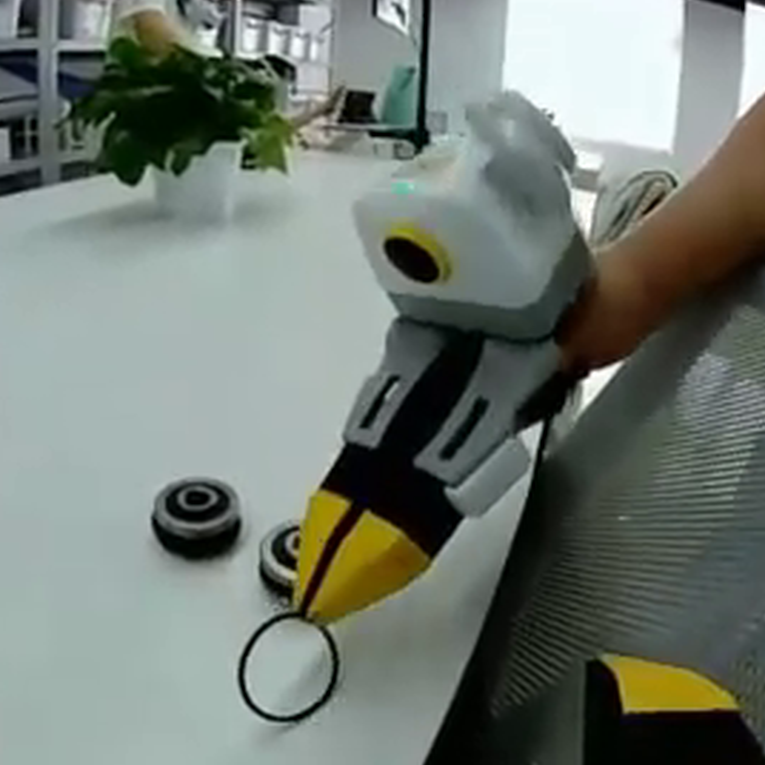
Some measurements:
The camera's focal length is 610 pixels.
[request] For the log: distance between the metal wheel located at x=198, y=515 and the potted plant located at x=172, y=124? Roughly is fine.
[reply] 29 in.
